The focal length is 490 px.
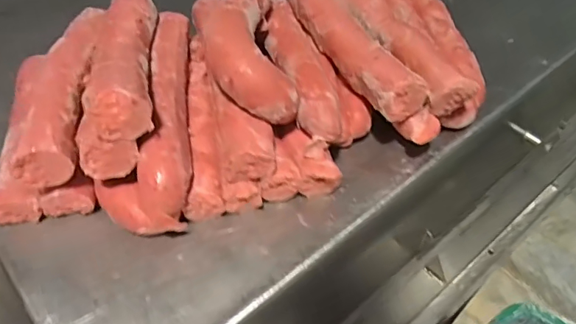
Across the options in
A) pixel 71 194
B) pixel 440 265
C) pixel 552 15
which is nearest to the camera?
pixel 71 194

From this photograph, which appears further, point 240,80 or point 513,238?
point 513,238

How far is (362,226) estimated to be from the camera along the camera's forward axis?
1.269ft

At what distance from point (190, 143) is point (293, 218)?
0.335 feet

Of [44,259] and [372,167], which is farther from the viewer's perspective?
[372,167]

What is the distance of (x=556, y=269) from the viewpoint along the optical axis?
1529 millimetres

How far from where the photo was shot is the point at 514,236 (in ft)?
1.905

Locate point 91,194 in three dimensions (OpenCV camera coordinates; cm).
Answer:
(-15.1, 2.5, 38.1)

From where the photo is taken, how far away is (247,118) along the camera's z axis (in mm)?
363

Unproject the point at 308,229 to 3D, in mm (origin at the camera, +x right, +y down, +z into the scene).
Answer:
(17, 53, 382)

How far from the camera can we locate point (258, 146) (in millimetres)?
349

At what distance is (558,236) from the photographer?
5.066ft

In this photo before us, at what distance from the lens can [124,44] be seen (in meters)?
0.383

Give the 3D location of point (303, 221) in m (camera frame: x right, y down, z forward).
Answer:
(0.013, 0.047, 0.387)

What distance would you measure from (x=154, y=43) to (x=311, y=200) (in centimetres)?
19.2

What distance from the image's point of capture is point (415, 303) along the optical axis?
0.535m

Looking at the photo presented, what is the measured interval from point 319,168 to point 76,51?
240 millimetres

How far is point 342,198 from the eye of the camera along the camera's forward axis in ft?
1.315

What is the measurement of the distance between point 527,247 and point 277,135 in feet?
4.647

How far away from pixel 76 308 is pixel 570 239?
1633mm

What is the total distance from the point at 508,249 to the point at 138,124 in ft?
1.520

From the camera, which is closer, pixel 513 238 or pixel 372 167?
pixel 372 167

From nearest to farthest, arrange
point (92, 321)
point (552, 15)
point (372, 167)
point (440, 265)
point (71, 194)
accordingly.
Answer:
point (92, 321) < point (71, 194) < point (372, 167) < point (440, 265) < point (552, 15)
